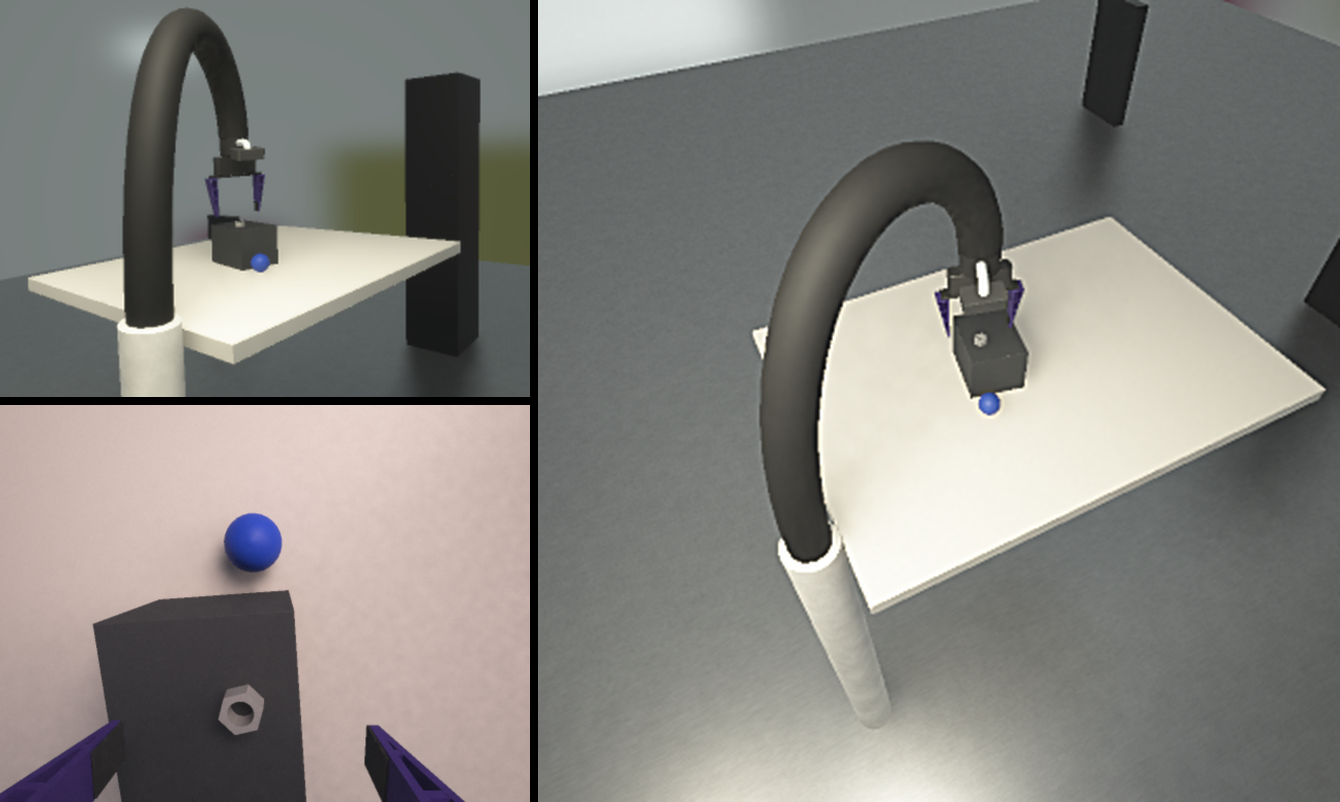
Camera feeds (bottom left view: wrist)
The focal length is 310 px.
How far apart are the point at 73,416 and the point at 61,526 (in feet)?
0.261

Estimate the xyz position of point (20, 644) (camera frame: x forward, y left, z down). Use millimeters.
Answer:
(256, 198, 33)

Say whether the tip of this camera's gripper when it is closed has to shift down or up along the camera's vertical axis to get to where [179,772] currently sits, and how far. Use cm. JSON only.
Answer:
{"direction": "down", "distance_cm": 3.2}

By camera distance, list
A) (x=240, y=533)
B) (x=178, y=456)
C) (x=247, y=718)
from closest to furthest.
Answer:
(x=247, y=718), (x=240, y=533), (x=178, y=456)

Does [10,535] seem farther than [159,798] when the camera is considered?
Yes

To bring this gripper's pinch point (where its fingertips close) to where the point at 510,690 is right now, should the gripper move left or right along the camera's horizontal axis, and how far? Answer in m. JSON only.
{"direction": "right", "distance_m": 0.199}

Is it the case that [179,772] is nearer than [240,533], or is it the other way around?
[179,772]

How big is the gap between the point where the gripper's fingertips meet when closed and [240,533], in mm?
122

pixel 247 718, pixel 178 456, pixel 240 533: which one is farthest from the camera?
pixel 178 456

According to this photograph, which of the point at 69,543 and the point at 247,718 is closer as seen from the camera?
the point at 247,718

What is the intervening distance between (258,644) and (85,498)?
183 mm

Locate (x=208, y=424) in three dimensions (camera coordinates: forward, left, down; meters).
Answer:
(0.224, 0.040, -0.127)

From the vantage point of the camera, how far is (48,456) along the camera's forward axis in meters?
0.232

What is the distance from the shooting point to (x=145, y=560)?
241mm

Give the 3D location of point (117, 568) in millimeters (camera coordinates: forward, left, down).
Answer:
(243, 114, -27)

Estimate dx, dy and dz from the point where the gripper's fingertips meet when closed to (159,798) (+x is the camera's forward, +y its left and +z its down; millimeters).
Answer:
(39, 48, 48)

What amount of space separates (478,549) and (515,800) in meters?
0.209

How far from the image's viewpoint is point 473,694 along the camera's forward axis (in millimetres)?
245

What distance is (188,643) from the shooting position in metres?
0.155

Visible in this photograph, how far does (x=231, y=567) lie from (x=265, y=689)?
0.364 feet

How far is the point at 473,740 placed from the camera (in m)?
0.251

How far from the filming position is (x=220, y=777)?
0.543 feet

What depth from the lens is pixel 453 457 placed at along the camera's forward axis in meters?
0.220

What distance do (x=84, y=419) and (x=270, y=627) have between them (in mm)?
210

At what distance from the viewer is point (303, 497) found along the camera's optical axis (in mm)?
228

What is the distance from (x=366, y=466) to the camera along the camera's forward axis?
0.223 m

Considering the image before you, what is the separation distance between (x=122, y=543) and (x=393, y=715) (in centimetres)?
25.1
